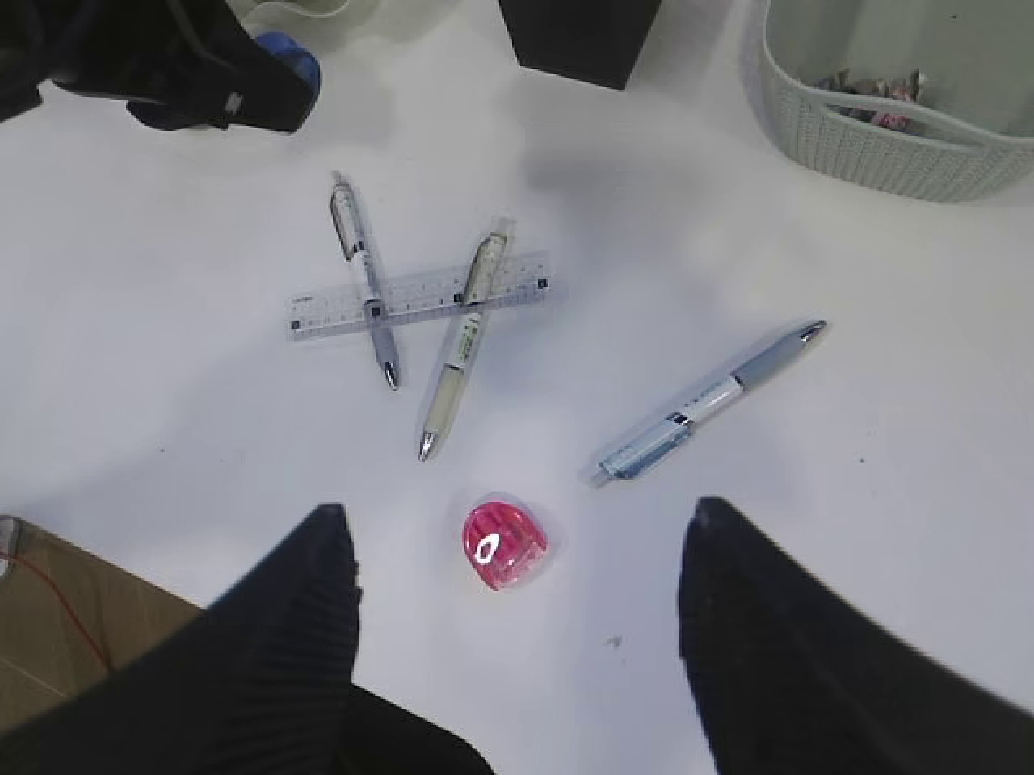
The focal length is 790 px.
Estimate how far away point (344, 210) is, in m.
0.489
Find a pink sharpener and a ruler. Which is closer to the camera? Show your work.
Pink sharpener: at (504, 541), depth ~ 40.5 cm
Ruler: at (432, 294), depth ~ 46.4 cm
Depths: 40.5 < 46.4
Closer to the camera: pink sharpener
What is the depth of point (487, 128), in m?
0.495
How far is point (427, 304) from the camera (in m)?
0.462
